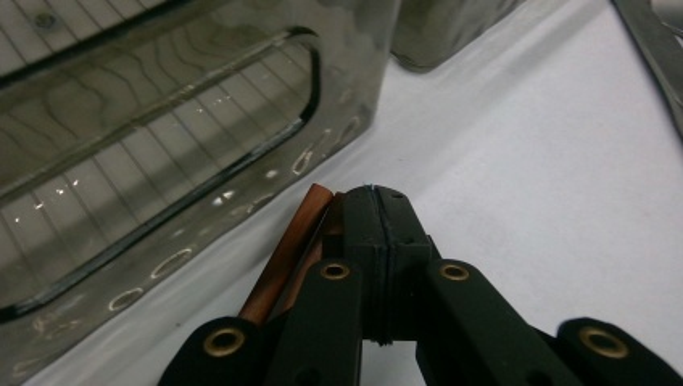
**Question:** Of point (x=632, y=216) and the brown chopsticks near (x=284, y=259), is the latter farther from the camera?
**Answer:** no

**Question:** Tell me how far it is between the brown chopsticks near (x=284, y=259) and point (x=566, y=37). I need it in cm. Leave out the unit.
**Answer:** 16.9

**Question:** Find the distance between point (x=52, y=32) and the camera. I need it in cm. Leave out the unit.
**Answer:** 14.6

